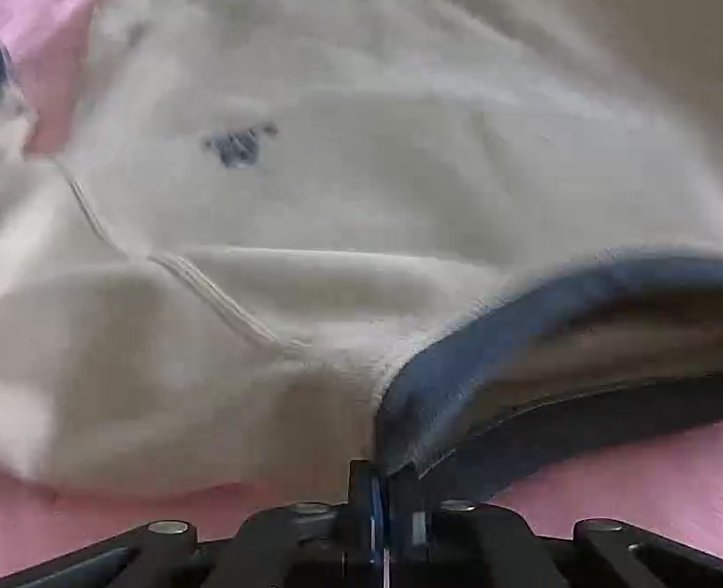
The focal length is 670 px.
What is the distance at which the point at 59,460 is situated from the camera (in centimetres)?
19.6

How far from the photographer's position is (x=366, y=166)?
0.910 feet

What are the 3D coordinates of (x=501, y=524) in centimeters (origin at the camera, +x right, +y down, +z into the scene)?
(2.2, 3.7, 10.0)

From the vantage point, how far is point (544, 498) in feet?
0.660

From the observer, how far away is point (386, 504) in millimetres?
117

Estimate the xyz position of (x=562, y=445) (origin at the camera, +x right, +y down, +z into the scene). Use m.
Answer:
(0.064, 0.048, 0.201)

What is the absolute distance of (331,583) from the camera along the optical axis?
0.322 ft

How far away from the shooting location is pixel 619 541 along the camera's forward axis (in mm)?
90

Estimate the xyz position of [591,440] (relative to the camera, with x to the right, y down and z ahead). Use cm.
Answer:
(7.4, 4.7, 20.3)

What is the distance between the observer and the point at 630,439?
0.670 ft

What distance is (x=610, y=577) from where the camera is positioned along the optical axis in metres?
0.080

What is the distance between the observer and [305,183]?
0.278m
